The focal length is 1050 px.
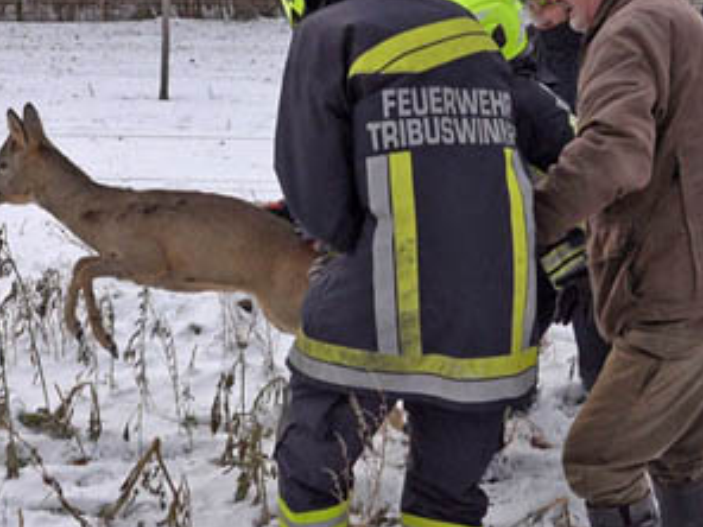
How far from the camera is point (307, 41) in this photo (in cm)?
319

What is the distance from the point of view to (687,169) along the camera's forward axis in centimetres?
323

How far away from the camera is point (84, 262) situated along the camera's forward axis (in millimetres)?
5092

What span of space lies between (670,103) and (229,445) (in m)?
2.61

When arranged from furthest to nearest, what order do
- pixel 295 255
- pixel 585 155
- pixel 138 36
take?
pixel 138 36 → pixel 295 255 → pixel 585 155

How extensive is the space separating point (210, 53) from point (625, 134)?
952 inches

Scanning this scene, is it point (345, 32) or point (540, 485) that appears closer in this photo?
point (345, 32)

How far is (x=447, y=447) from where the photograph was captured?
130 inches

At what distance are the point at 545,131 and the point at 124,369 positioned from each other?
3145mm

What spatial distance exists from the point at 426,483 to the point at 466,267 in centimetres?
77

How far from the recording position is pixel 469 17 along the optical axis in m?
3.31

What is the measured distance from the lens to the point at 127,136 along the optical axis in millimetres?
14787

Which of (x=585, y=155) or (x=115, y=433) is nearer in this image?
(x=585, y=155)

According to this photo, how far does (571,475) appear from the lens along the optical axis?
3.33 metres

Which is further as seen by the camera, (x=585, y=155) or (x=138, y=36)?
(x=138, y=36)

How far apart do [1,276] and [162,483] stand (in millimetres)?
2694

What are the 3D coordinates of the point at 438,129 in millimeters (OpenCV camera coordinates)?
(254, -393, 3133)

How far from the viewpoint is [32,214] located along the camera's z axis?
29.7 ft

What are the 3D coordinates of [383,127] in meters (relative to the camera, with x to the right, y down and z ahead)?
(0.09, -0.40, 3.12)

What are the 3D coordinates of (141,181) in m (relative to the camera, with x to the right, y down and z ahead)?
(-2.28, -0.88, 11.43)

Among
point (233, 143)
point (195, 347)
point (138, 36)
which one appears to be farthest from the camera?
point (138, 36)

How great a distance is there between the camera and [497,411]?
129 inches

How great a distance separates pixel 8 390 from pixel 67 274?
2252 mm
